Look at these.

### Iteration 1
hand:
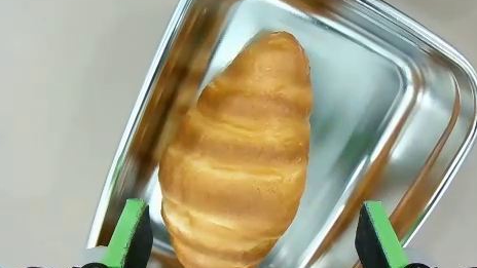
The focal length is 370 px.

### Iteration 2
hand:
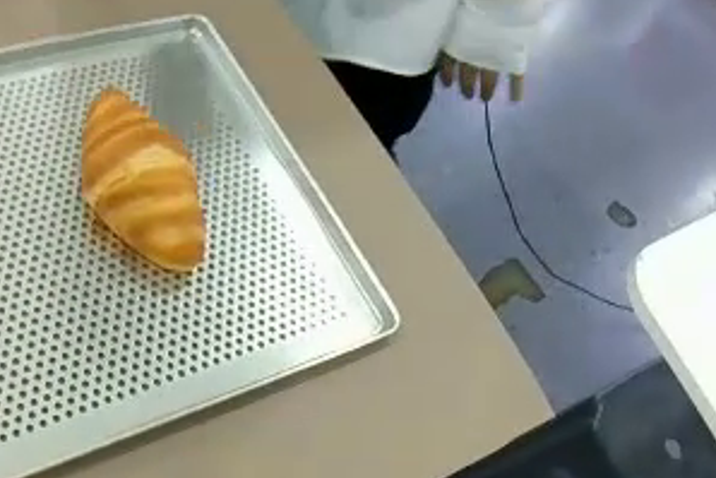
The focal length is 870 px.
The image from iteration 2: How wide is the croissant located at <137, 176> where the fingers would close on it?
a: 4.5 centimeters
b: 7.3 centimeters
b: 7.3 centimeters
